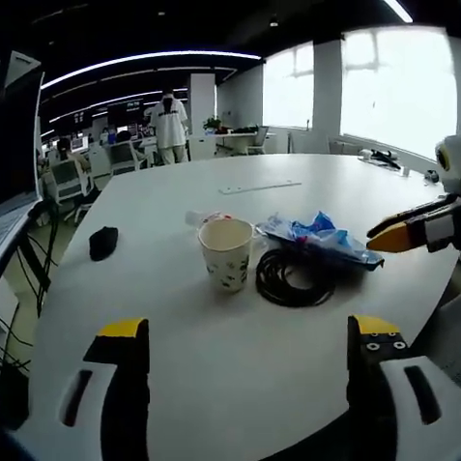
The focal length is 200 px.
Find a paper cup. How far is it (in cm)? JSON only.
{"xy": [224, 237], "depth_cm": 27.8}
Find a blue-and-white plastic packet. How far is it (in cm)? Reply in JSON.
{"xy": [330, 241], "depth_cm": 25.6}
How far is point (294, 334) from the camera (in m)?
0.21
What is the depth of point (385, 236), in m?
0.16
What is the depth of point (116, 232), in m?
0.37
